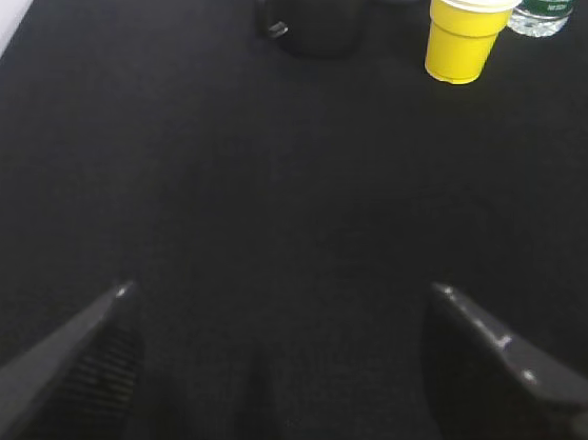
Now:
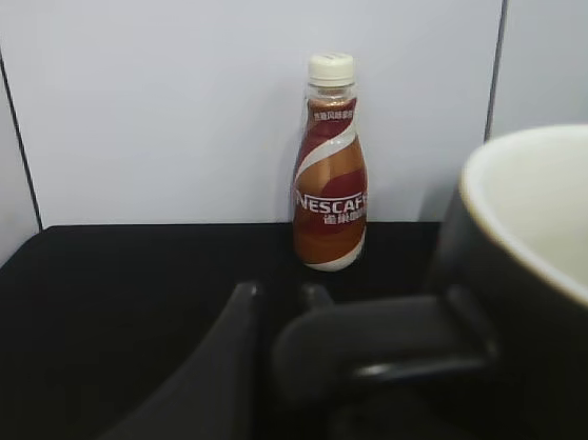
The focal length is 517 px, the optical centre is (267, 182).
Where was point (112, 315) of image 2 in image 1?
[130, 16]
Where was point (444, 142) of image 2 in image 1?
out of view
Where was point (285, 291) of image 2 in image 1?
out of view
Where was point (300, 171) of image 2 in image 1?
out of view
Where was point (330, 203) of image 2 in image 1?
out of view
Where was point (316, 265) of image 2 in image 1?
out of view
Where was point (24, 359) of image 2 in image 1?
[82, 40]
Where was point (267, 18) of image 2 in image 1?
out of view
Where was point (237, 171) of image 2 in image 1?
out of view
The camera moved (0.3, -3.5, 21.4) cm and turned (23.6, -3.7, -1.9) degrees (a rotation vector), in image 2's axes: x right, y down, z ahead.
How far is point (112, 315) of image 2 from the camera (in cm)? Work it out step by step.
Same point in image 1: (130, 16)
Lens distortion: small
Corrected for the turn = (130, 16) rotated by (-23.6, 3.7, 1.9) degrees = (173, 232)
Disparity in y = 232 − 315 = -83 px
Pixels from centre = 232 − 182 = 50 px
Depth = (focal length × move down − pixels from centre × move ahead) ÷ disparity = (517 × (-3.5) − 50 × 21.4) ÷ (-83) = (-1809.5 − 1070) ÷ (-83) = -2879.5 ÷ (-83) = 34.7 cm
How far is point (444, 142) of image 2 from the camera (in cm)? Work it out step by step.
Same point in image 1: out of view, so can't triangulate
Depth by eye ≈ 43.2 cm
